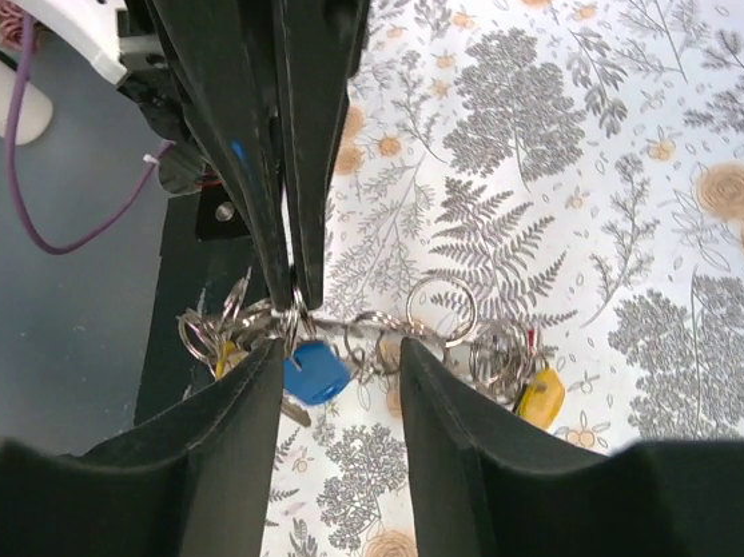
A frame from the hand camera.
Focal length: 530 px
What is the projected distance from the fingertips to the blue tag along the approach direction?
0.006 m.

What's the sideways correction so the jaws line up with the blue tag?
Left by 0.008 m.

